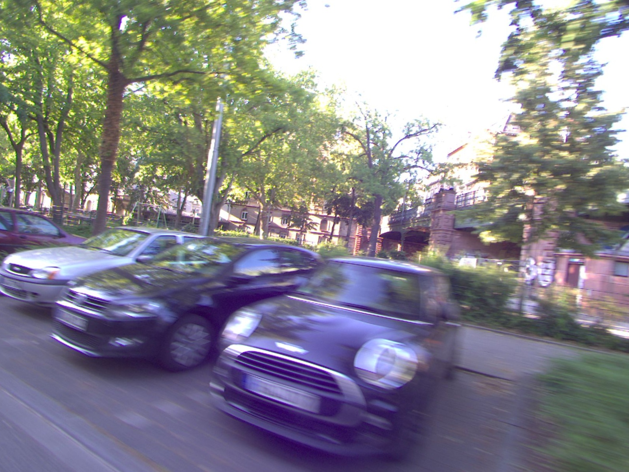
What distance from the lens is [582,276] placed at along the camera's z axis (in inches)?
674

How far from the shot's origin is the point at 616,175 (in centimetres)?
819

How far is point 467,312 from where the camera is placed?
10.3 meters

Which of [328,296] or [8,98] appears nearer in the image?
[328,296]

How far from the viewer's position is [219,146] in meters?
18.6

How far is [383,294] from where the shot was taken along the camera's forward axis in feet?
18.1

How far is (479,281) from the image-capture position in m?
10.2

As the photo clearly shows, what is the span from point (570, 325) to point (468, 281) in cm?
263

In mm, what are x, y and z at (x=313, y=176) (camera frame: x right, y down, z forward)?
(-77, -5525, 37735)

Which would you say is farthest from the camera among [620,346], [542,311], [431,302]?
[542,311]

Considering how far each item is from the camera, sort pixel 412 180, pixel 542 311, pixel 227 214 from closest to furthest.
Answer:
pixel 542 311
pixel 412 180
pixel 227 214

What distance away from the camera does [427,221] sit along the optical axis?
41411 mm

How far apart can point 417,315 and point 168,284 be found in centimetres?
263

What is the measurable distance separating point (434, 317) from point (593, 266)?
17.2m

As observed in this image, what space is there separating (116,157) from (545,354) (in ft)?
32.7

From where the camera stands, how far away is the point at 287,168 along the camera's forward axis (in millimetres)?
32938

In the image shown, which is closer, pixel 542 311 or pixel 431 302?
pixel 431 302

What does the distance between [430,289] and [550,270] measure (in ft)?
61.6

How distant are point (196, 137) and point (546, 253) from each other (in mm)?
18148

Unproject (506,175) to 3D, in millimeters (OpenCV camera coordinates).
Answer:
(4821, -1458, 9521)

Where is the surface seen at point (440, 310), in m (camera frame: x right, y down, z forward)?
(1.19, 0.67, 3.59)

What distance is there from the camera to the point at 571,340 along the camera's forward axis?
889cm

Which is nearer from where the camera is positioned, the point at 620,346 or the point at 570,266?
the point at 620,346
